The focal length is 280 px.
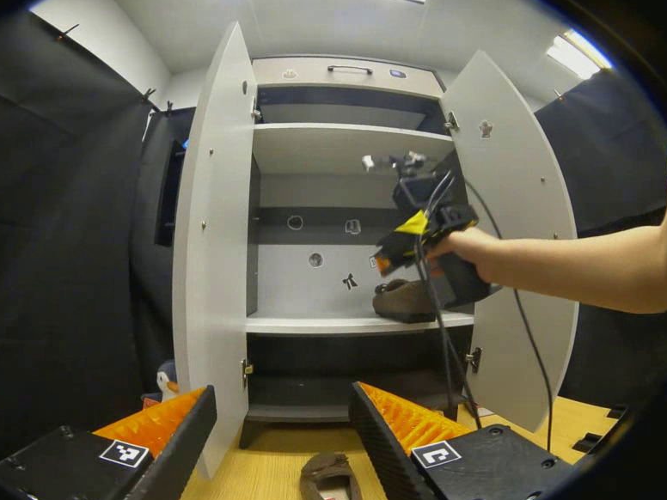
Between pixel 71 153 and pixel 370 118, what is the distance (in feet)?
3.027

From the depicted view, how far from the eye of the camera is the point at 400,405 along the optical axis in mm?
110

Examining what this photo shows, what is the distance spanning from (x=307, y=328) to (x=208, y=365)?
0.210 m

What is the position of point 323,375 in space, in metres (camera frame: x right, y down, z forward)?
(-0.016, 0.371, 0.648)

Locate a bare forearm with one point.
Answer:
(586, 269)

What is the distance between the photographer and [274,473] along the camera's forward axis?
0.329 m

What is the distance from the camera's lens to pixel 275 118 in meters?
0.690

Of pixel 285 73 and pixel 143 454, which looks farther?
pixel 285 73

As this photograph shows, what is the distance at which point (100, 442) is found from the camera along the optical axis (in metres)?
0.045

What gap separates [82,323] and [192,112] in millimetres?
1118

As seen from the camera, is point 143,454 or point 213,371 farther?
point 213,371

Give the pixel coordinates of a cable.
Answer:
(437, 306)

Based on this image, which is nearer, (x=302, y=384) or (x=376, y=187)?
(x=302, y=384)

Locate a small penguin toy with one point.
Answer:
(166, 378)

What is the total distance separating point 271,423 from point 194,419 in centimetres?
57.9

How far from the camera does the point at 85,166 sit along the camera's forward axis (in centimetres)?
57.9

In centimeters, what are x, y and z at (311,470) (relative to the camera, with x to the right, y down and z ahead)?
(-1.7, 45.6, 34.8)

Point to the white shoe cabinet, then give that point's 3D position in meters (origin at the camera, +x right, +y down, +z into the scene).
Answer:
(345, 323), at (0.024, 0.151, 0.484)

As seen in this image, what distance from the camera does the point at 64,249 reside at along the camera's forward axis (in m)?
0.502

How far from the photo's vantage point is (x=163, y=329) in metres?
0.859

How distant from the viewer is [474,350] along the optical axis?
1.553 ft
